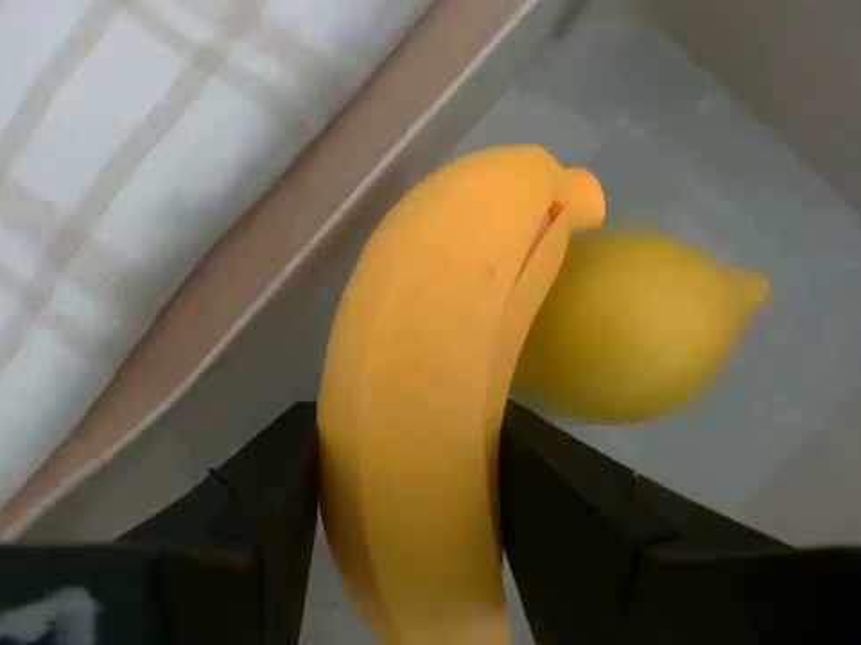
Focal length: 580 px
If the robot clears objects from left to right in the image, which does it pick first, the yellow banana or the yellow lemon? The yellow banana.
In a left-right flipped copy of this image, is the gripper to the left or right of the yellow lemon? Right.
